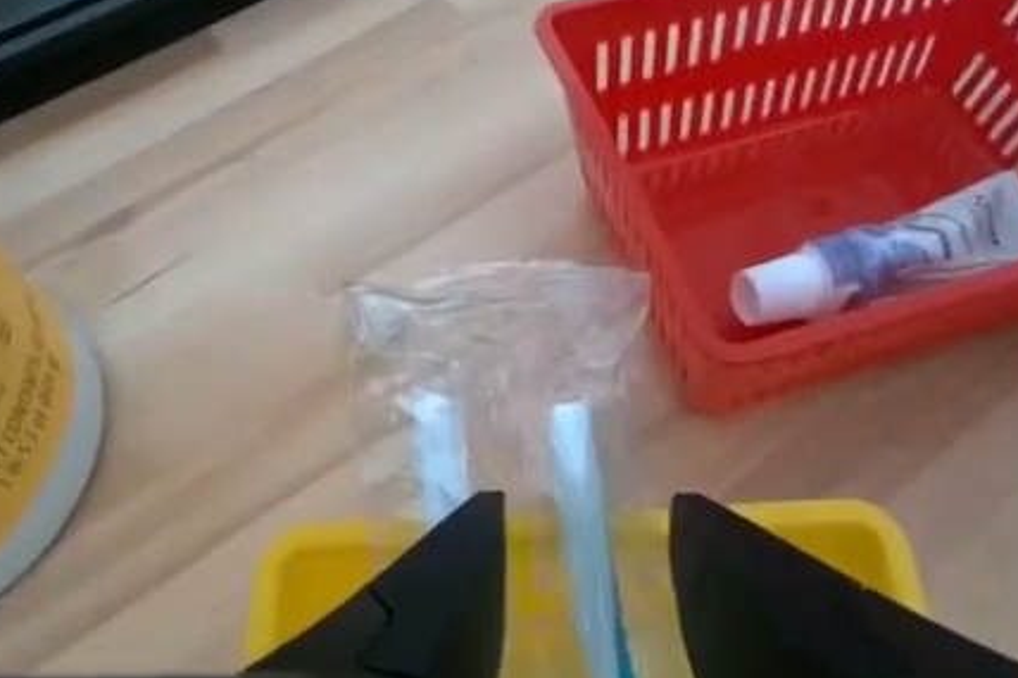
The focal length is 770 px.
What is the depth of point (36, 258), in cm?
22.4
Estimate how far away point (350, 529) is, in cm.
12.5
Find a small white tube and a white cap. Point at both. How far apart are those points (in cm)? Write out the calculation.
Small white tube: at (978, 229), depth ≈ 20.8 cm
White cap: at (783, 289), depth ≈ 19.3 cm
Gap across the image ≈ 6.2 cm
Depth gap = 20.8 − 19.3 = 1.5 cm
Distance = √(gap across the image² + depth gap²) = √(6.2² + 1.5²) = 6.4 cm
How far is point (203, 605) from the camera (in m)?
0.179
